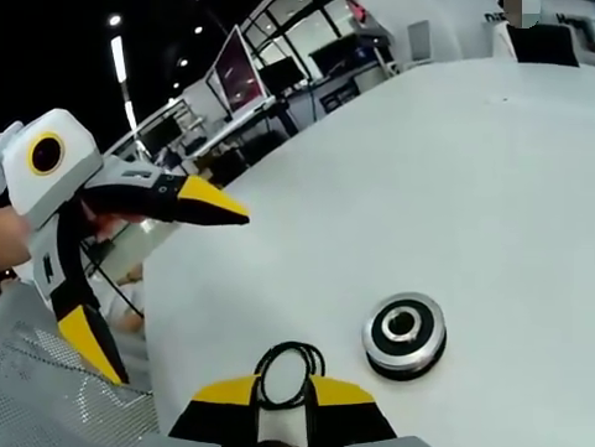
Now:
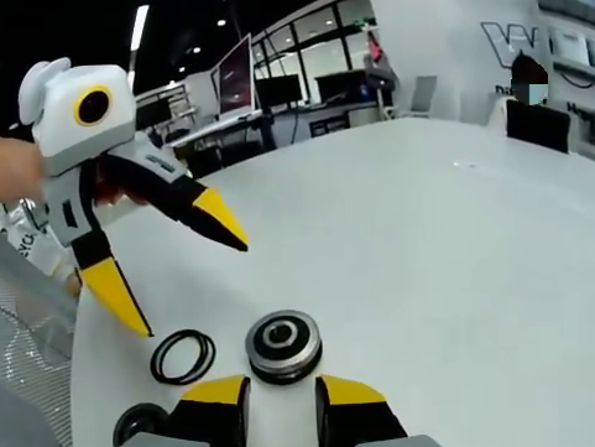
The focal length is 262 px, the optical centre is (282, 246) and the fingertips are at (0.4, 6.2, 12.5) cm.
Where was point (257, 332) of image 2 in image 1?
[374, 325]
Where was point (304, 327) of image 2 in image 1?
[427, 312]
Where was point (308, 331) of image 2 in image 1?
[432, 316]
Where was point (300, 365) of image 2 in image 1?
[429, 357]
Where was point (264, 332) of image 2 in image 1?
[382, 324]
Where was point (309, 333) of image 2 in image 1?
[433, 319]
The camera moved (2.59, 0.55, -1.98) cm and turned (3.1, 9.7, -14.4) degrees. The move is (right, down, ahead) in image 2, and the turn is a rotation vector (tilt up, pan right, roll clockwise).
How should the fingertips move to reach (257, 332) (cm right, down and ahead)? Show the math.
Match in image 1: (374, 325)
Lens distortion: too large to triangulate
Depth ≈ 14.4 cm
Right of the camera ≈ -1.4 cm
Down from the camera ≈ 4.9 cm
From the fingertips = (right, down, depth) − fingertips = (-1.4, 4.9, 14.4) − (0.4, 6.2, 12.5) = (-1.8, -1.3, 1.9) cm
Between the fingers? no
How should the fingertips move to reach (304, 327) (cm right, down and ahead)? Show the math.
Match in image 1: (427, 312)
Lens distortion: too large to triangulate
Depth ≈ 14.0 cm
Right of the camera ≈ 1.2 cm
Down from the camera ≈ 4.5 cm
From the fingertips = (right, down, depth) − fingertips = (1.2, 4.5, 14.0) − (0.4, 6.2, 12.5) = (0.8, -1.7, 1.5) cm
Between the fingers? maybe
